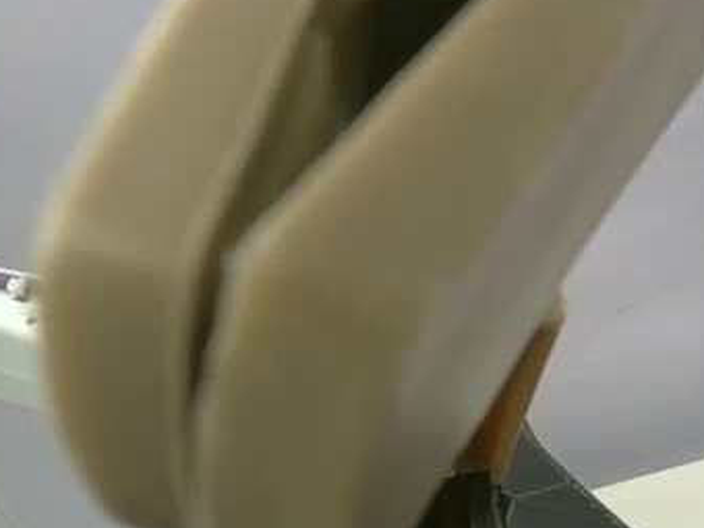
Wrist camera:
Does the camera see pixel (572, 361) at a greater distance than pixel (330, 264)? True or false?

True.

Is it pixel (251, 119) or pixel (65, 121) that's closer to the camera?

pixel (251, 119)

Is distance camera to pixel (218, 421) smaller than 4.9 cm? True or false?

False.

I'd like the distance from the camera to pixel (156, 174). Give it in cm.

6.8

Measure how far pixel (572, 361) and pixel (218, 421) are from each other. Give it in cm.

81.8

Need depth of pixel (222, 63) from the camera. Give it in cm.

7.0

